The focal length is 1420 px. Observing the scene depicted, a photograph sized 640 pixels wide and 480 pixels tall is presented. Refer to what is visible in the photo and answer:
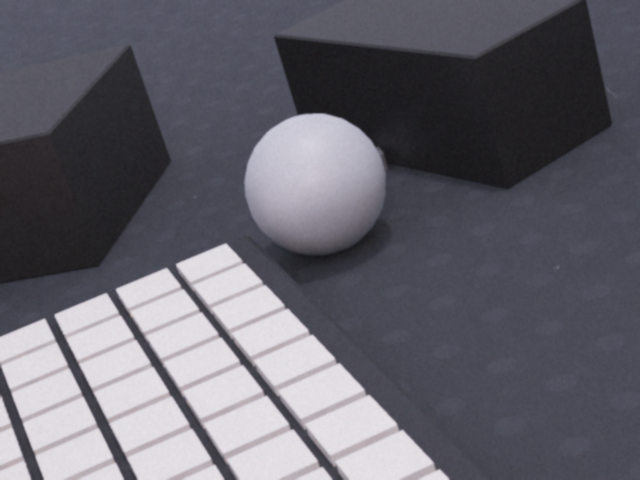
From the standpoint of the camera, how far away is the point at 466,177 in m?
0.456

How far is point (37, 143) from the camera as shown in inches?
18.18

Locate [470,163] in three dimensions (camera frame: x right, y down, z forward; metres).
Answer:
(0.048, -0.024, 0.451)

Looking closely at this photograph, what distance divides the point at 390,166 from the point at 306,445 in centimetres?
18.9

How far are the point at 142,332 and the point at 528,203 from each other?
124 millimetres

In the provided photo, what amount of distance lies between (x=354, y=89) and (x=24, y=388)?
0.553 ft

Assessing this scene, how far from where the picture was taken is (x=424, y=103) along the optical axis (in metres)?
0.455

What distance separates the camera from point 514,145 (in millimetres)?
440

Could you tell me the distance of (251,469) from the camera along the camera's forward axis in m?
0.306

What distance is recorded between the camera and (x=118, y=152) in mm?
508

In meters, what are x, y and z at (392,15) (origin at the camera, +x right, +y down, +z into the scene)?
(0.025, -0.077, 0.488)

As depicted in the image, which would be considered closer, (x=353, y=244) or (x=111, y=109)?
(x=353, y=244)

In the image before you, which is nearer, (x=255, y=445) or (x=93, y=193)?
(x=255, y=445)

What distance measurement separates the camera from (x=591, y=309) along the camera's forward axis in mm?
362

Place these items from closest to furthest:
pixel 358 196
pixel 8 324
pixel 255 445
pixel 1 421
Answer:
pixel 255 445
pixel 1 421
pixel 358 196
pixel 8 324

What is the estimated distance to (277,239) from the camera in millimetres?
425

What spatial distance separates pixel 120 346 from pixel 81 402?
0.029 m

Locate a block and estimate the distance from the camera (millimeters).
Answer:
[454,81], 438 millimeters
